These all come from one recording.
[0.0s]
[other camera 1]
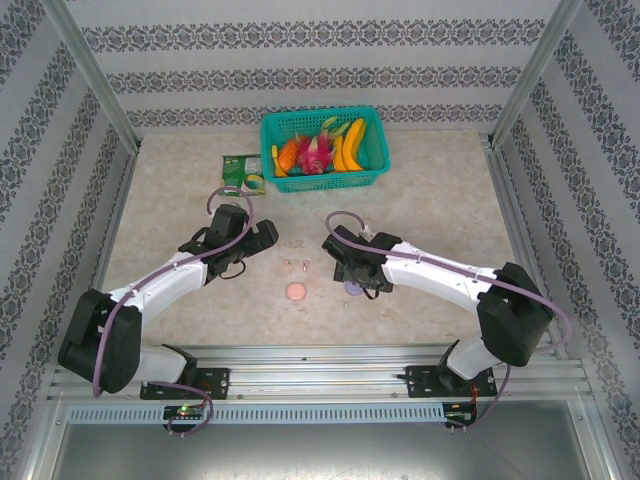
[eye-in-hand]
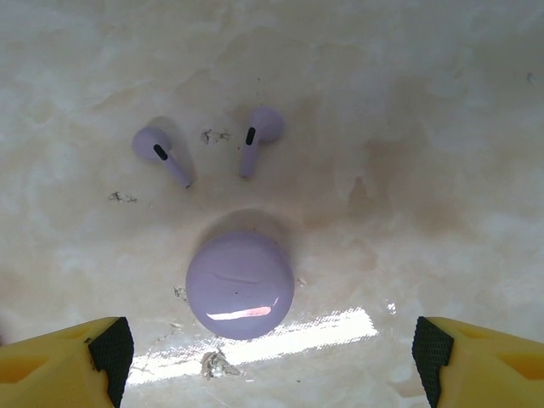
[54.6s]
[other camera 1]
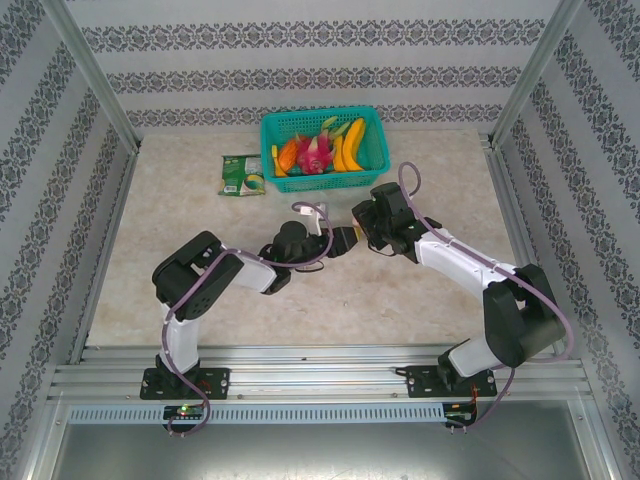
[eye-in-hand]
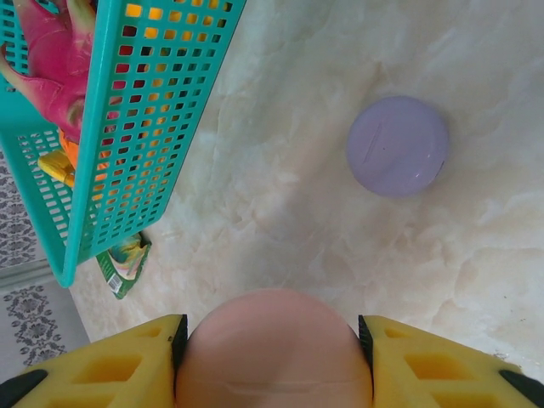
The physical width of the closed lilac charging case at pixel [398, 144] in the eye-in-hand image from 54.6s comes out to 4.8 centimeters.
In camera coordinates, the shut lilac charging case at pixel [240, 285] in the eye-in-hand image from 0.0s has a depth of 14.9 centimeters.
